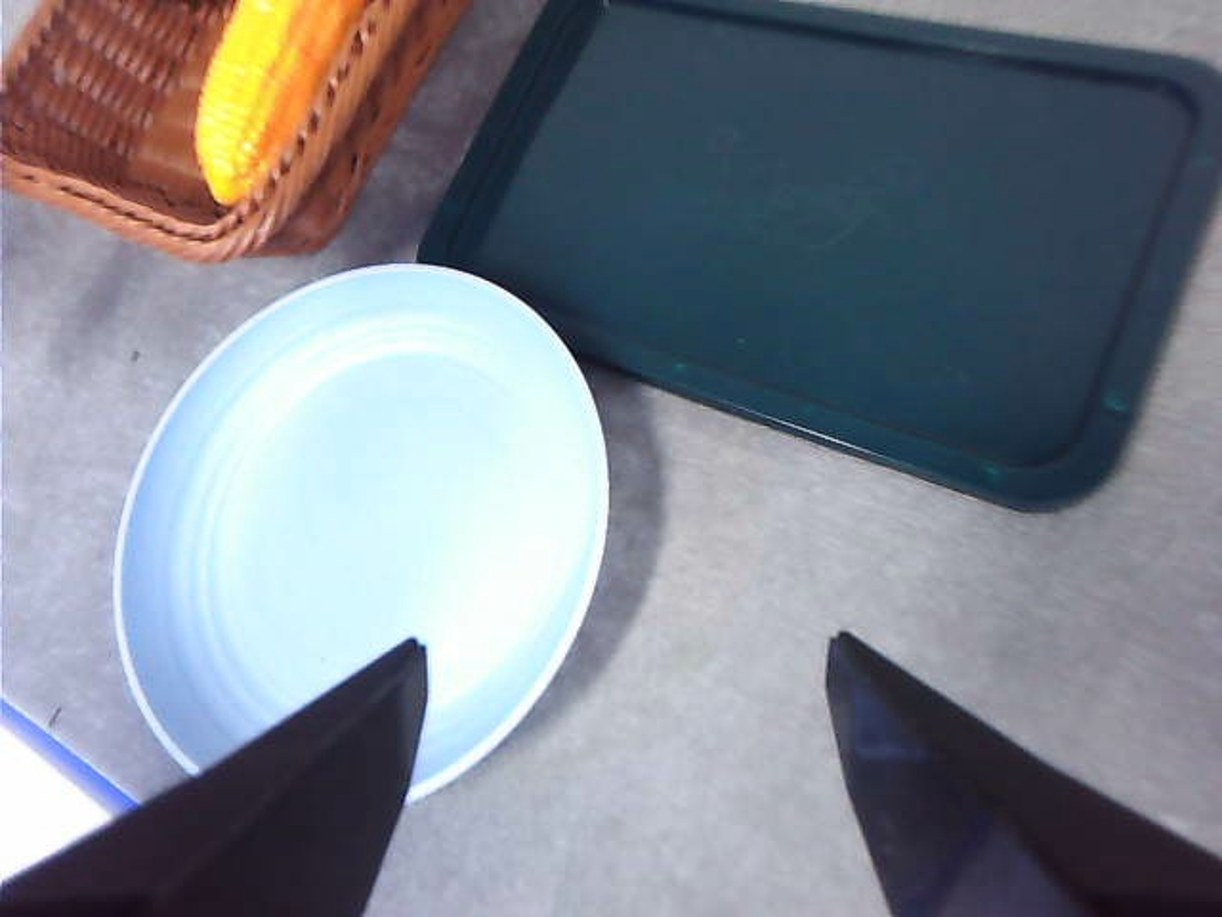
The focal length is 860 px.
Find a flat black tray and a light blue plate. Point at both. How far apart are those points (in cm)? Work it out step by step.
Flat black tray: at (841, 230), depth ≈ 30.7 cm
Light blue plate: at (365, 505), depth ≈ 33.2 cm
Difference in the image plane ≈ 20.3 cm
Depth difference = 33.2 − 30.7 = 2.5 cm
Straight-line distance = √(difference in the image plane² + depth difference²) = √(20.3² + 2.5²) = 20.5 cm
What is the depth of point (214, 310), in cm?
39.0
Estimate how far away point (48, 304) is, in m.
0.422
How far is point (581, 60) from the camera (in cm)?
36.9
